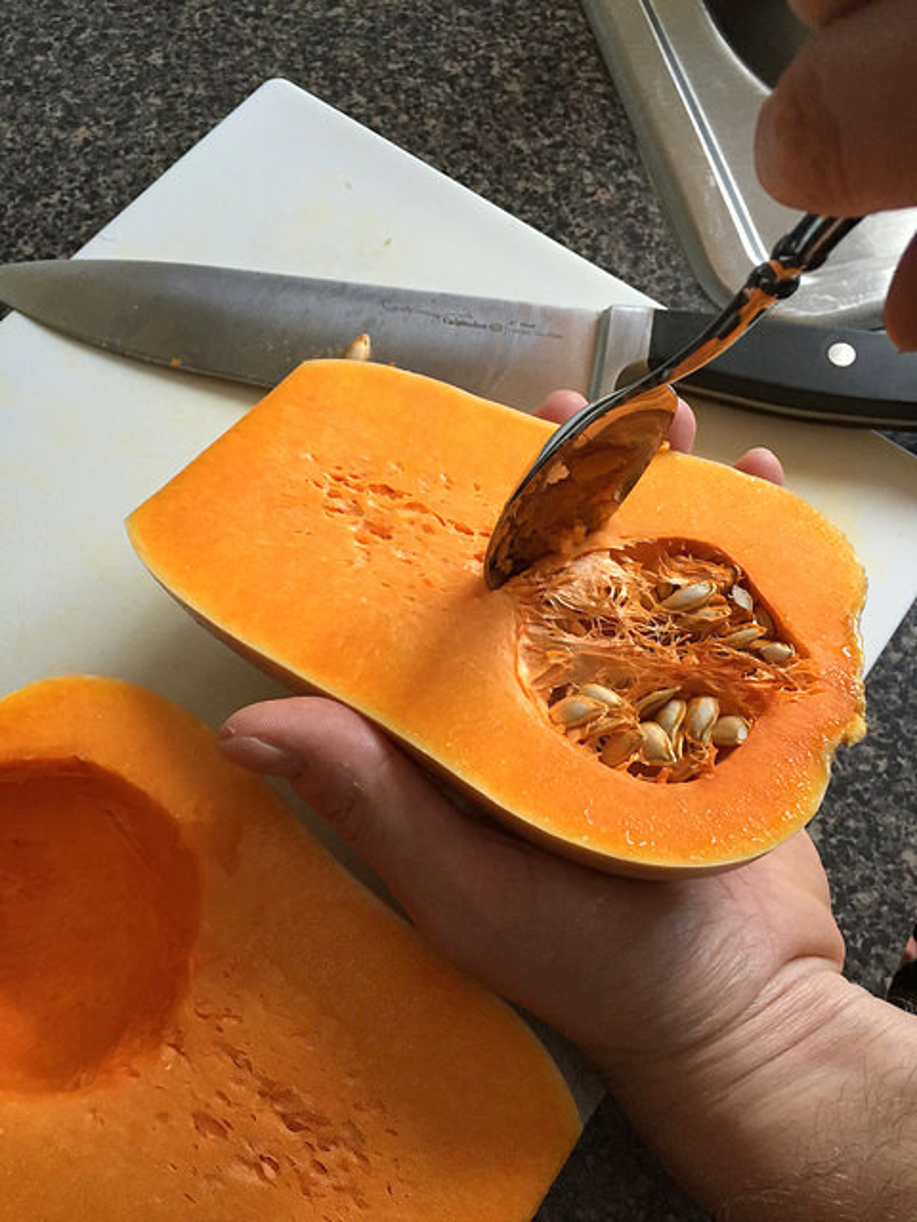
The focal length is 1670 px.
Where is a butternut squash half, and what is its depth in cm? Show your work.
Pixel: (547, 659)
Opposite edges: (180, 476), (851, 739)
Size in pixels = √((851 - 180)² + (739 - 476)²) = 721 px
True size ≈ 18.1 cm
Distance = focal length · true size / size in pixels = 1670 · 18.1 / 721 = 41.9 cm
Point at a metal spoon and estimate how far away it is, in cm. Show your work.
Pixel: (635, 419)
Opposite edges: (486, 579), (833, 216)
Size in pixels = √((833 - 486)² + (579 - 216)²) = 502 px
True size ≈ 12.3 cm
Distance = focal length · true size / size in pixels = 1670 · 12.3 / 502 = 40.9 cm
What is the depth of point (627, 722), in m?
0.411
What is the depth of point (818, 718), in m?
0.406
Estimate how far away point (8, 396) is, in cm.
50.3
